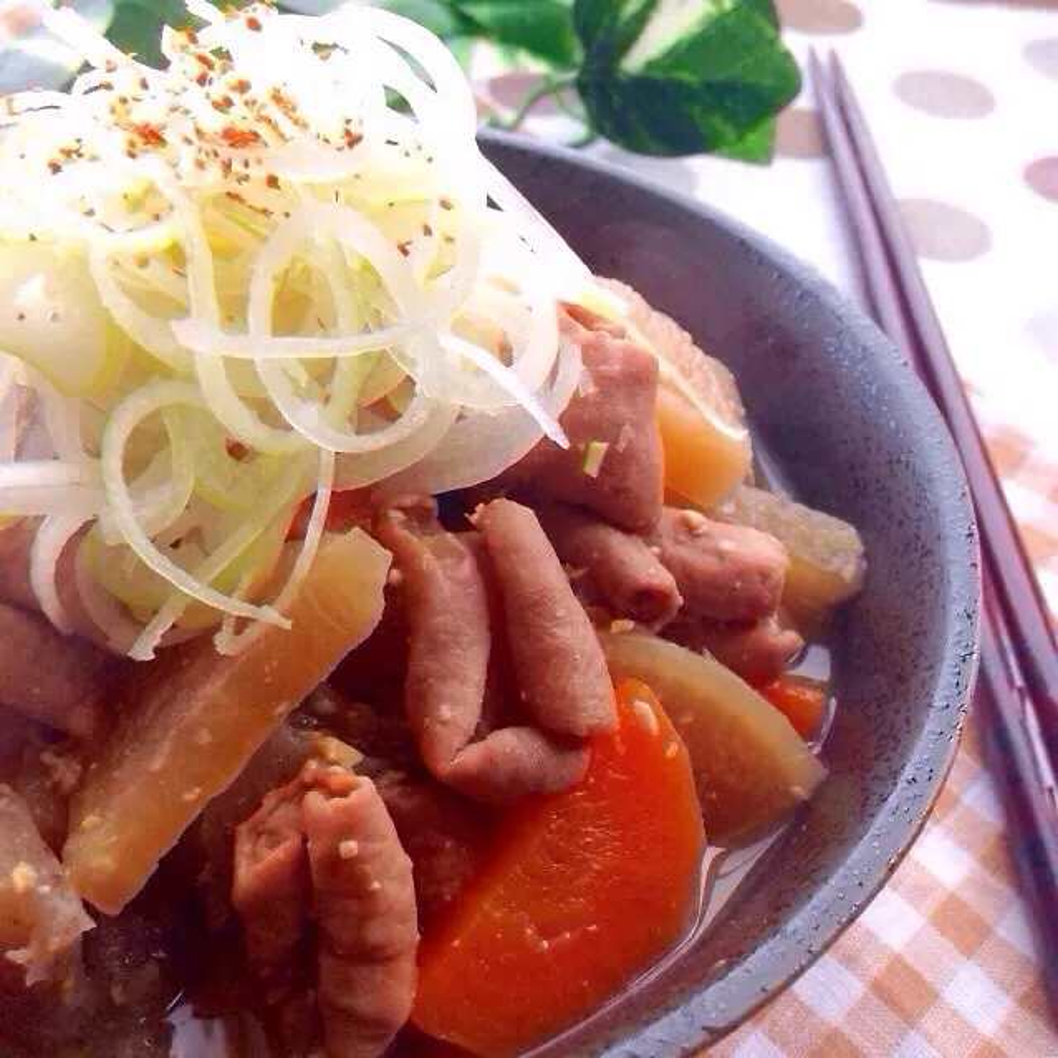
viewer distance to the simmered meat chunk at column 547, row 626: 9.2 inches.
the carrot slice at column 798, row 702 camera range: 10.4 inches.
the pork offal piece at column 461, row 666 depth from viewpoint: 9.1 inches.
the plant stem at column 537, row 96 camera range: 15.4 inches.
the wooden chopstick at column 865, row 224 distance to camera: 14.6 inches.
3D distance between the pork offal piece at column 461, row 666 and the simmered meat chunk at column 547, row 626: 0.5 inches.
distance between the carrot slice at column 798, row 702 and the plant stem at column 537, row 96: 7.0 inches.
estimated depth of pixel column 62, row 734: 9.1 inches.
